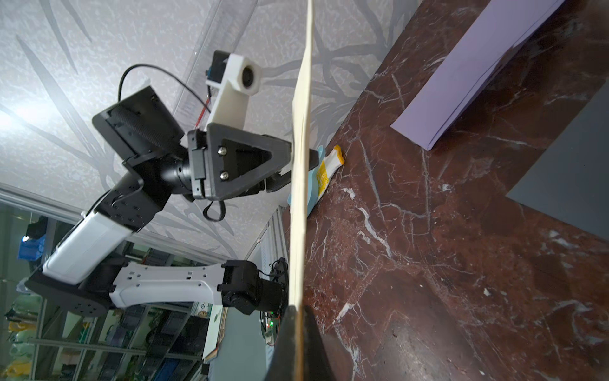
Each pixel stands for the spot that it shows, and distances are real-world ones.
Euclidean point (212, 42)–point (151, 243) ... 24.6 inches
estimated 3D distance, point (489, 129) to point (128, 43) ... 28.0 inches
est. distance point (128, 107) to point (71, 140) ... 21.7 inches
point (128, 107) depth value ... 8.6 inches
camera range gap point (151, 243) over point (313, 181) ... 7.5 inches
distance from camera to point (212, 42) ... 20.3 inches
